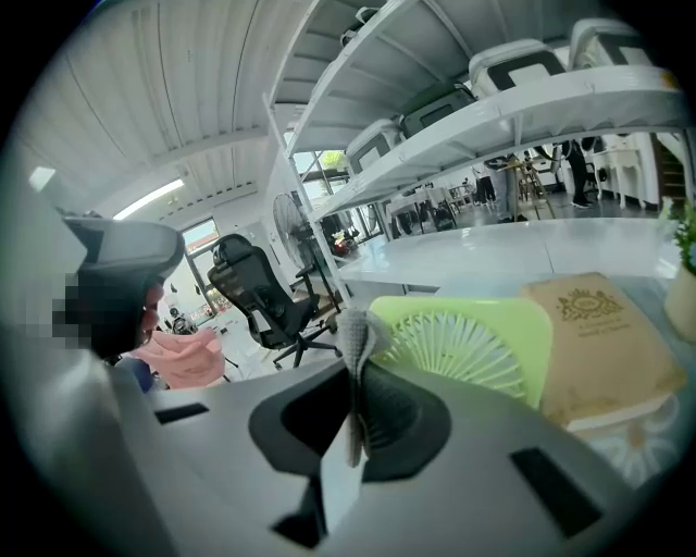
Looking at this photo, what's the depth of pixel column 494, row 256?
The depth is 1.4 ft.
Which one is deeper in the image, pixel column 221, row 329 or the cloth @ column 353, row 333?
My answer is pixel column 221, row 329.
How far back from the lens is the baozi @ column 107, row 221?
There isn't a baozi in this view.
